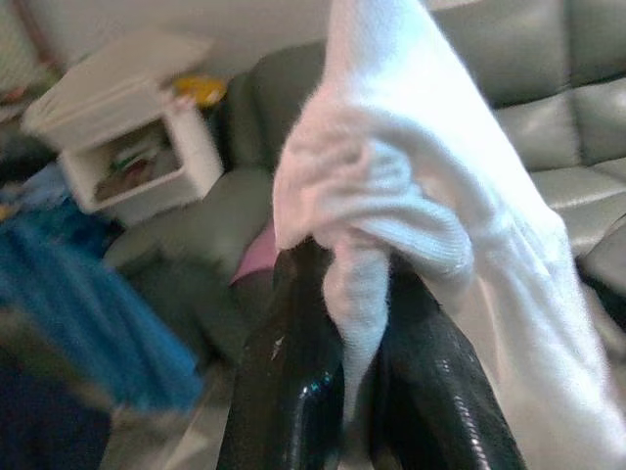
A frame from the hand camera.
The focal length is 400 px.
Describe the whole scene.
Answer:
In the foreground, shiny black gripper fingers hold a bunched-up white cloth. Behind it, out of focus, are a grey sofa, a white open-fronted unit with things inside, and blue fabric at the left. The camera view is tilted, and the room looks rather cluttered.
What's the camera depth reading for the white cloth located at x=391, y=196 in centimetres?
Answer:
6.7cm.
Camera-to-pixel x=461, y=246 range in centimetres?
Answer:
7.5cm.
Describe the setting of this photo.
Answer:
It looks like a cluttered living room with a sofa in the background.
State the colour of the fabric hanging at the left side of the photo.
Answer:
The fabric at the left is blue.
